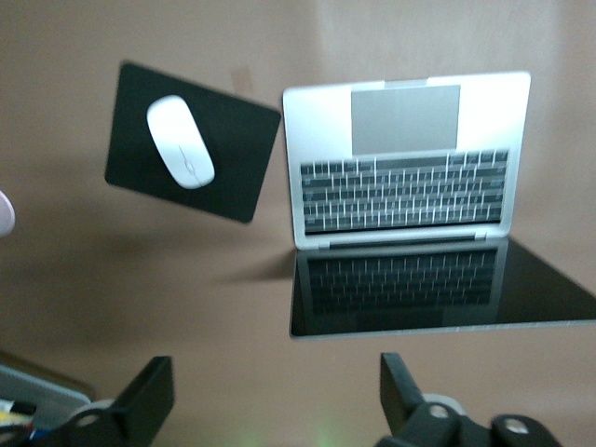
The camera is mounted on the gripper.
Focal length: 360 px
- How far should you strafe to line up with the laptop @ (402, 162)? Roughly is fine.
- Right by 14 centimetres.
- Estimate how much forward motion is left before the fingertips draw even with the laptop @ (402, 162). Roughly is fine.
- 32 centimetres.
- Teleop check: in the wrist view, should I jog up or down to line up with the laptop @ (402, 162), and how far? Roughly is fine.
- Up by 12 centimetres.
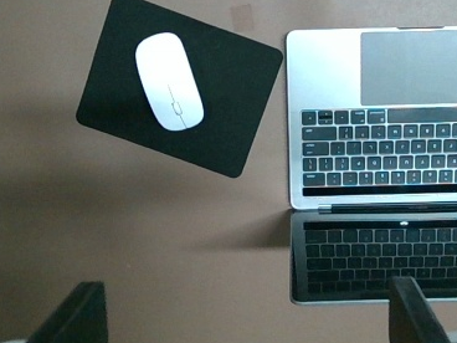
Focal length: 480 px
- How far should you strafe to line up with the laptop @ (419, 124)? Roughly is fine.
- Right by 17 centimetres.
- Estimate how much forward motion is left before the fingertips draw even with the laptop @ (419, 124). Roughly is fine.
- 39 centimetres.
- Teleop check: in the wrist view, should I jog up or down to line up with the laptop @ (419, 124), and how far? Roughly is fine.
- Up by 1 centimetre.
